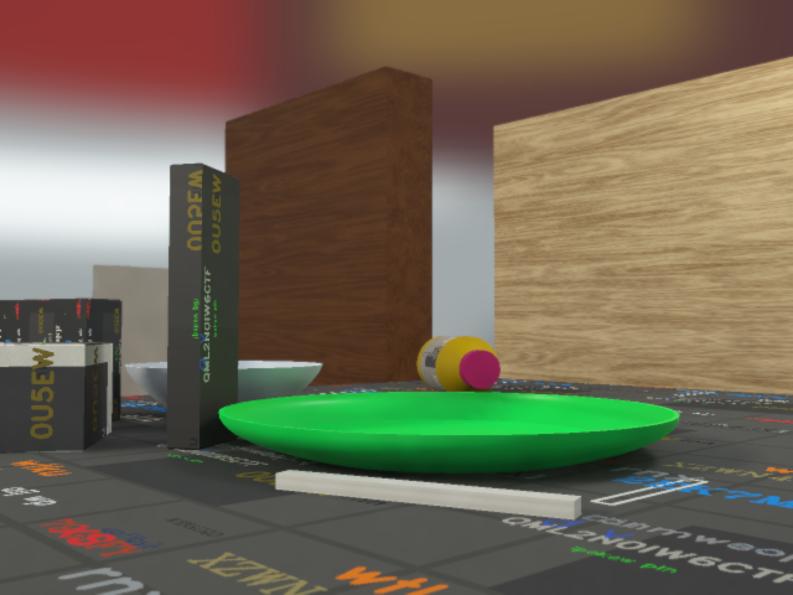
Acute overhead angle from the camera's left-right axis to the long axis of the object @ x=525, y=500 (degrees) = 26
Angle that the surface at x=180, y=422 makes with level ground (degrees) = 90
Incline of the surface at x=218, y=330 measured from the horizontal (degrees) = 90
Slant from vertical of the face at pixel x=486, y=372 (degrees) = 0
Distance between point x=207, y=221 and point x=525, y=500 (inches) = 8.6
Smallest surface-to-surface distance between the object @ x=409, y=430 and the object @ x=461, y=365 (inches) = 5.9
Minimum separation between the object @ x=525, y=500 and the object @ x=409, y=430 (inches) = 0.5
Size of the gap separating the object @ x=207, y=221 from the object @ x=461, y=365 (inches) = 10.1
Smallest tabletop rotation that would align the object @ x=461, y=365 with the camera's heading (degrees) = 11
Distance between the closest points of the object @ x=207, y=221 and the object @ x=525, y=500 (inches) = 4.0
